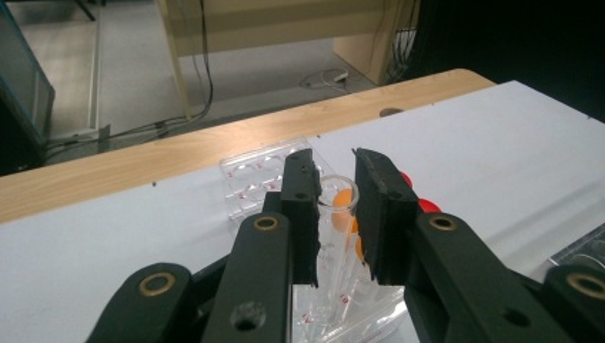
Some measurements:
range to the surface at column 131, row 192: 315 mm
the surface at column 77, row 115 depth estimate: 1609 mm
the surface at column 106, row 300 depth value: 234 mm
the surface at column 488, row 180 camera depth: 349 mm
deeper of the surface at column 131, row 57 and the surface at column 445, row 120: The surface at column 131, row 57
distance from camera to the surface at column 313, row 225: 82 mm
